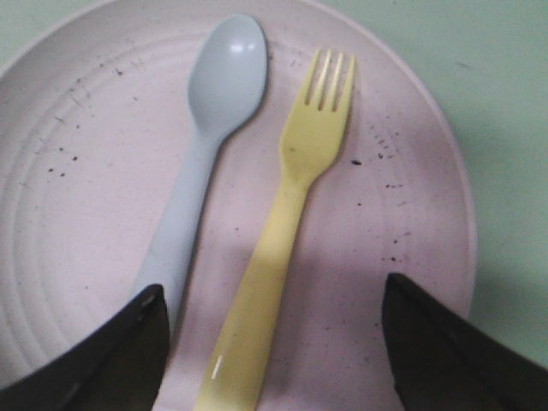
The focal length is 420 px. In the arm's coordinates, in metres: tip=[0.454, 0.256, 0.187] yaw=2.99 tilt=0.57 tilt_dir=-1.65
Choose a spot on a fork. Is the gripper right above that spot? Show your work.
Fork: pixel (291, 215)
Where the gripper would land: (288, 303)
Offset right in the image ≈ 0.003 m
Offset up in the image ≈ 0.035 m
Image right, in the arm's axes = (cos(yaw), sin(yaw)) = (cos(2.99), sin(2.99)) = (-0.989, 0.151)
Image up, in the arm's axes = (-sin(yaw), cos(yaw)) = (-0.151, -0.989)
Move = offset right · image right + offset up · image up = 0.003 · (-0.989, 0.151) + 0.035 · (-0.151, -0.989) = (-0.008, -0.034) m
Goal = tip + move = (0.454, 0.256) + (-0.008, -0.034) = (0.446, 0.222) m
Distance to move = √((-0.008)² + (-0.034)²) = 0.035 m
Lined up (within 0.02 m)? 0.035 ≥ 0.02, so no
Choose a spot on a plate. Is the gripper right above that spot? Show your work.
Plate: pixel (86, 197)
Where the gripper would land: (288, 303)
Offset right in the image ≈ -0.086 m
Offset up in the image ≈ 0.047 m
Image right, in the arm's axes = (cos(yaw), sin(yaw)) = (cos(2.99), sin(2.99)) = (-0.989, 0.151)
Image up, in the arm's axes = (-sin(yaw), cos(yaw)) = (-0.151, -0.989)
Move = offset right · image right + offset up · image up = -0.086 · (-0.989, 0.151) + 0.047 · (-0.151, -0.989) = (0.078, -0.059) m
Goal = tip + move = (0.454, 0.256) + (0.078, -0.059) = (0.532, 0.197) m
Distance to move = √(0.078² + (-0.059)²) = 0.098 m
Lined up (within 0.02 m)? 0.098 ≥ 0.02, so no
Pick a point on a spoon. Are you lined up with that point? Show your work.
Spoon: pixel (201, 145)
Where the gripper would land: (288, 303)
Offset right in the image ≈ -0.036 m
Offset up in the image ≈ 0.067 m
Image right, in the arm's axes = (cos(yaw), sin(yaw)) = (cos(2.99), sin(2.99)) = (-0.989, 0.151)
Image up, in the arm's axes = (-sin(yaw), cos(yaw)) = (-0.151, -0.989)
Move = offset right · image right + offset up · image up = -0.036 · (-0.989, 0.151) + 0.067 · (-0.151, -0.989) = (0.025, -0.072) m
Goal = tip + move = (0.454, 0.256) + (0.025, -0.072) = (0.479, 0.184) m
Distance to move = √(0.025² + (-0.072)²) = 0.076 m
Lined up (within 0.02 m)? 0.076 ≥ 0.02, so no
